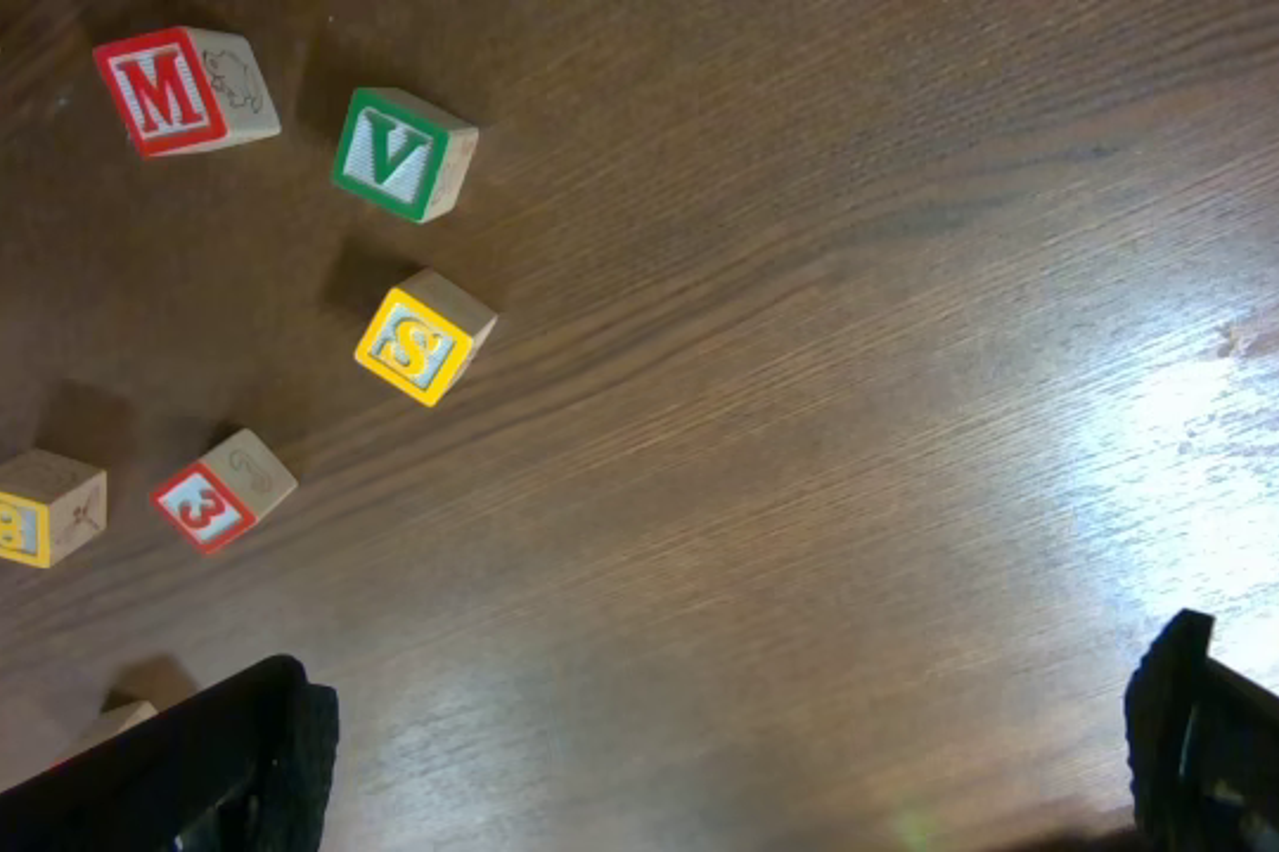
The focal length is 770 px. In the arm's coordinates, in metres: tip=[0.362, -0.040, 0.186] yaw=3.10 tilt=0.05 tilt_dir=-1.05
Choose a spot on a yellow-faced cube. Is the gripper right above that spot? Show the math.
Yellow-faced cube: at (432, 323)
Spot straight below the gripper: (709, 317)
Offset right in the image ≈ -0.089 m
Offset up in the image ≈ 0.004 m
Image right, in the arm's axes = (cos(yaw), sin(yaw)) = (cos(3.10), sin(3.10)) = (-0.999, 0.042)
Image up, in the arm's axes = (-sin(yaw), cos(yaw)) = (-0.042, -0.999)
Move = offset right × image right + offset up × image up = -0.089 × (-0.999, 0.042) + 0.004 × (-0.042, -0.999) = (0.089, -0.008) m
Goal = tip + move = (0.362, -0.040) + (0.089, -0.008) = (0.451, -0.048) m
Distance to move = √(0.089² + (-0.008)²) = 0.089 m
Lined up (within 0.02 m)? 0.089 ≥ 0.02, so no
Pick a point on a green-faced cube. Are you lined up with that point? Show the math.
Green-faced cube: at (406, 143)
Spot straight below the gripper: (709, 317)
Offset right in the image ≈ -0.090 m
Offset up in the image ≈ 0.059 m
Image right, in the arm's axes = (cos(yaw), sin(yaw)) = (cos(3.10), sin(3.10)) = (-0.999, 0.042)
Image up, in the arm's axes = (-sin(yaw), cos(yaw)) = (-0.042, -0.999)
Move = offset right × image right + offset up × image up = -0.090 × (-0.999, 0.042) + 0.059 × (-0.042, -0.999) = (0.087, -0.063) m
Goal = tip + move = (0.362, -0.040) + (0.087, -0.063) = (0.449, -0.103) m
Distance to move = √(0.087² + (-0.063)²) = 0.107 m
Lined up (within 0.02 m)? 0.107 ≥ 0.02, so no
